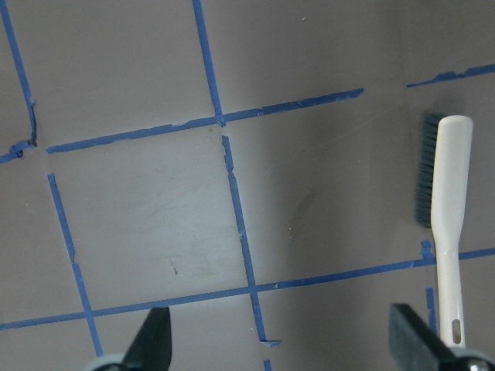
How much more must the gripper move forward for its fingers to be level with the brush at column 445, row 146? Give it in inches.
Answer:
10.2 inches
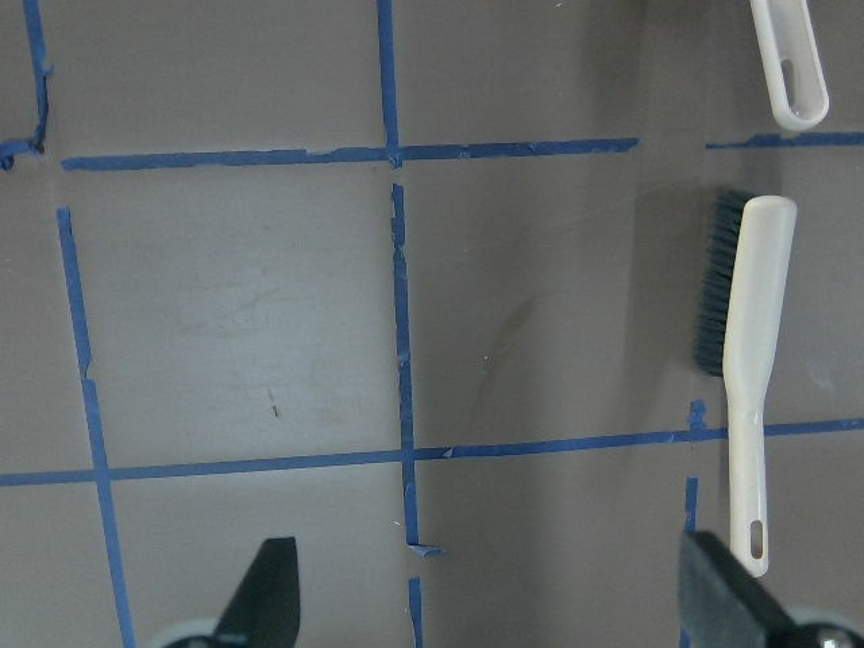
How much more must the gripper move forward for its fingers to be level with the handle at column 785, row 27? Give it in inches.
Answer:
10.1 inches
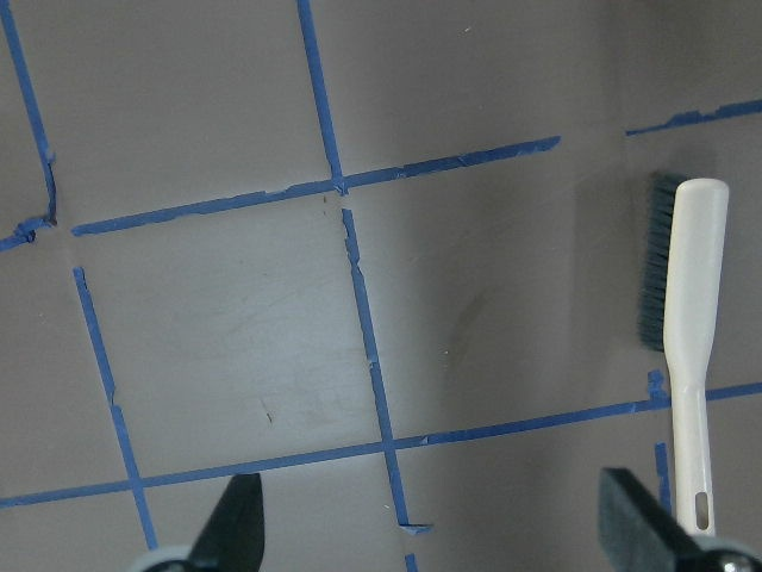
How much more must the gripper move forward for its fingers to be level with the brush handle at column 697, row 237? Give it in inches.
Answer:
10.2 inches
